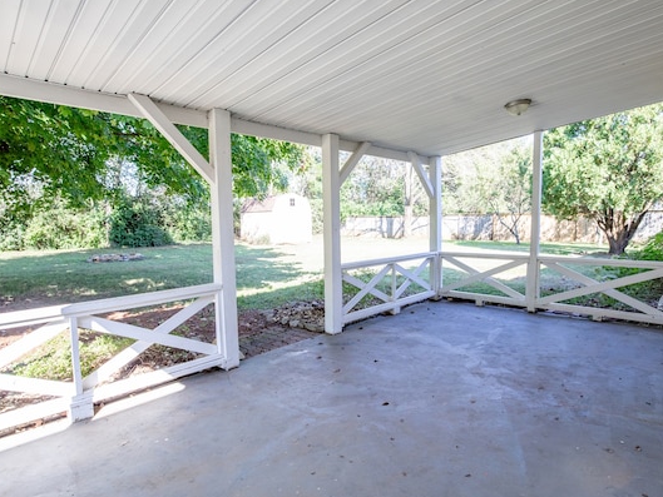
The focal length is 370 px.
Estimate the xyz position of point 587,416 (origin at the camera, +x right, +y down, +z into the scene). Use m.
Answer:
(1.88, 1.23, 2.65)

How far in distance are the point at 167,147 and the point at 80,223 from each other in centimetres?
1351

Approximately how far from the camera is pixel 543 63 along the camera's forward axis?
2.90m

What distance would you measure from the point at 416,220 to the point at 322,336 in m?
16.2

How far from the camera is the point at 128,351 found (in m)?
3.26

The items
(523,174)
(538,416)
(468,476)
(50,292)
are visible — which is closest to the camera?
(468,476)

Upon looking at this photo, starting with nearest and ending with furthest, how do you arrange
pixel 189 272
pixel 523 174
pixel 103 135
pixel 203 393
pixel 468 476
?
1. pixel 468 476
2. pixel 203 393
3. pixel 103 135
4. pixel 189 272
5. pixel 523 174

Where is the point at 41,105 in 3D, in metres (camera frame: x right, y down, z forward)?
(-3.47, -1.71, 4.67)

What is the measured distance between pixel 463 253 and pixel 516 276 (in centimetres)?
332

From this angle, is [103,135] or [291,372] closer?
[291,372]

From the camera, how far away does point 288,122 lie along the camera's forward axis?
4137mm

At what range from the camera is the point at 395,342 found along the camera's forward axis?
14.7ft

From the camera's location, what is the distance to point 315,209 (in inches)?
950

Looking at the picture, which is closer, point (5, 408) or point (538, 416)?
point (538, 416)

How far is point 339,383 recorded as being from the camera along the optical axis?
11.1 ft

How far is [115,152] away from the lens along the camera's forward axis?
19.5 ft

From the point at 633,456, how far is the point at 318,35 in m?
3.18

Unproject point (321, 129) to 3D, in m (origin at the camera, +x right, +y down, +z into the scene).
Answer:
(-0.11, -1.41, 4.46)

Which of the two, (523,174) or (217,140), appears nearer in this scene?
(217,140)

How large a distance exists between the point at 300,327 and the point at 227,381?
70.2 inches

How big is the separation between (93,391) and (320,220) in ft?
69.5

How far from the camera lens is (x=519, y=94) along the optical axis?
365cm

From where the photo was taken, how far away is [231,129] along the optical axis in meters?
3.89
